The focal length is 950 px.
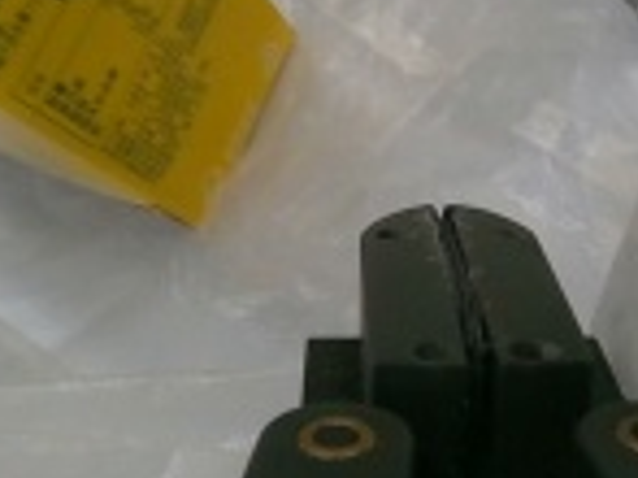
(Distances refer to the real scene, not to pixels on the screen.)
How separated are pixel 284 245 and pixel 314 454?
0.331 ft

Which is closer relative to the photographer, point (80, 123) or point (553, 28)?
point (80, 123)

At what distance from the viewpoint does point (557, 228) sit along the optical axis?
0.500ft

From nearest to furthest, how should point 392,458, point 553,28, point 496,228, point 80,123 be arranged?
point 392,458 → point 496,228 → point 80,123 → point 553,28

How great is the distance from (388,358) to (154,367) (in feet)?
0.328

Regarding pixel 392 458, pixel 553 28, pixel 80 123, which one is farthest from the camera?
pixel 553 28

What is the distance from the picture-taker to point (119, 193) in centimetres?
16.2

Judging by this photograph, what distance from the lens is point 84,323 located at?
18.2 centimetres

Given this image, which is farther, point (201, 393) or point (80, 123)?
point (201, 393)

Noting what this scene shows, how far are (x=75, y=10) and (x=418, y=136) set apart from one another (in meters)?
0.064

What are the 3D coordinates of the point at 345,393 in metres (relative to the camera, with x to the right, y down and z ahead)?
(0.003, 0.015, 0.090)

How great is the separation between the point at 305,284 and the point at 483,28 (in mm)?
55

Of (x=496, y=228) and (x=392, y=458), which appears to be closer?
(x=392, y=458)

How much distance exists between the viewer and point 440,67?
169 millimetres

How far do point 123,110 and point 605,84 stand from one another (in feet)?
0.257

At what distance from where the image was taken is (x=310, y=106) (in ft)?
0.581

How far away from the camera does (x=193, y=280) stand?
0.176m

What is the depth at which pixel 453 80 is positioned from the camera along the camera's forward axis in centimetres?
16.7

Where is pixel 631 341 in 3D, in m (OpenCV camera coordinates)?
(0.049, 0.016, 0.143)

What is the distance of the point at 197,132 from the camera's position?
6.37 inches

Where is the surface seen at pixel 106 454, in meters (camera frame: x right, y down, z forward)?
(-0.038, 0.039, 0.173)

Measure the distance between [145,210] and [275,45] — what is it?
0.040 metres

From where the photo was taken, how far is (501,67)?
0.164m
